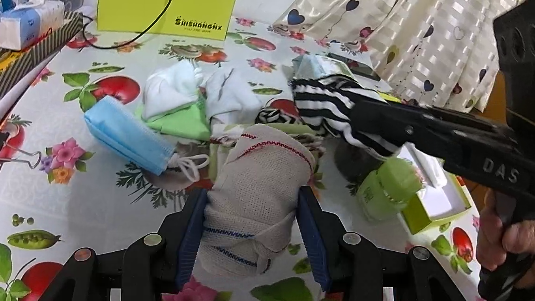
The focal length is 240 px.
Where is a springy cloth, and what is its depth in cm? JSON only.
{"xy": [249, 212], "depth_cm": 10.0}
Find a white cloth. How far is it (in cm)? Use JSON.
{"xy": [231, 100], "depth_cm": 25.1}
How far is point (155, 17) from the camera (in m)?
0.408
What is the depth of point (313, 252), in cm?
8.3
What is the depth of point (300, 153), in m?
0.120
